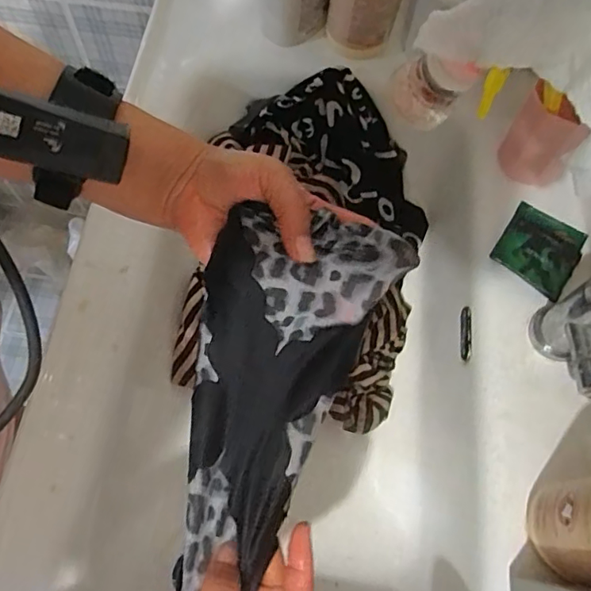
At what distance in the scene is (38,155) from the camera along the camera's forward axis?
27.1 cm

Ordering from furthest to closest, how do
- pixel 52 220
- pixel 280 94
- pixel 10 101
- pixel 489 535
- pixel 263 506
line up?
pixel 52 220 > pixel 280 94 > pixel 489 535 > pixel 263 506 > pixel 10 101

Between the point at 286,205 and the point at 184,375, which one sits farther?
the point at 184,375

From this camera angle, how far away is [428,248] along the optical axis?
2.077ft

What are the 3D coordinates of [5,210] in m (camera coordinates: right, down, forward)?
(-0.713, -0.209, 1.265)

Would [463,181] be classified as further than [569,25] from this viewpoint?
Yes

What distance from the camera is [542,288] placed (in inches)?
18.54

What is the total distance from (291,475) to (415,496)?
0.872 feet

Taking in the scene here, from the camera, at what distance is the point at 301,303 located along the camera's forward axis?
0.29 meters

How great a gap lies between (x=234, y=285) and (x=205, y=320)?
0.096 ft

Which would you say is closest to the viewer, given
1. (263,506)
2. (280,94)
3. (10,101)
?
(10,101)

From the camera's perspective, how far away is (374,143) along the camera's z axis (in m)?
0.61

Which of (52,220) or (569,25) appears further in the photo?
(52,220)

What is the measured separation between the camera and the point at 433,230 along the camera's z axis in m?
0.63

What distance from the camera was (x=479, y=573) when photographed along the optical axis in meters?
0.40

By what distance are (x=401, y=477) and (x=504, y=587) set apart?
0.16 m

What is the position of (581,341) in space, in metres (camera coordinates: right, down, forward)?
(0.218, 0.035, 0.406)

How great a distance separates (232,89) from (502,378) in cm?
42.6

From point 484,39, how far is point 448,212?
39.1 centimetres

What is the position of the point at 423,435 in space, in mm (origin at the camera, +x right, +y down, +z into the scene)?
(141, 154, 586)

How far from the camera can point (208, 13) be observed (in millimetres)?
611

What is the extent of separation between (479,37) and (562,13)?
1.36 inches

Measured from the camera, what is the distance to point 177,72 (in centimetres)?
61.5
